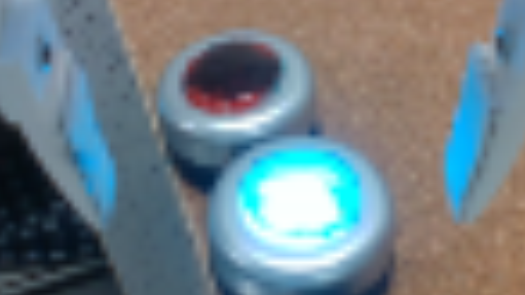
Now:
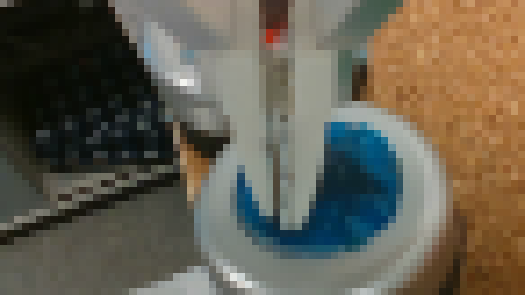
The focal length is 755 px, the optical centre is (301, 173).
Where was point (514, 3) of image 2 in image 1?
[421, 86]
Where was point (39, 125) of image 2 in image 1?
out of view
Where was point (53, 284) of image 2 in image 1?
out of view
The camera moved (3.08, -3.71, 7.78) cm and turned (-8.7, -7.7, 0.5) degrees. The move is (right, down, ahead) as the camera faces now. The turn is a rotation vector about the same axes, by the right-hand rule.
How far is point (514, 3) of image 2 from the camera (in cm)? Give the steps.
Match in image 1: (421, 86)
Lens distortion: small
Corrected for the turn = (421, 86) rotated by (8.7, 7.7, -0.5) degrees = (532, -40)
Shift in y = -40 - 3 = -43 px
Pixels from centre = -40 - 173 = -213 px
Depth = (focal length × move down - pixels from centre × move ahead) / shift = (755 × (-3.71) - (-213) × 7.78) / (-43) = (-2801.05 - (-1657.14)) / (-43) = -1143.91 / (-43) = 26.6 cm
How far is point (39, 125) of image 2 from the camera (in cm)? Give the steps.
Match in image 1: out of view, so can't triangulate
Depth ≈ 185.3 cm
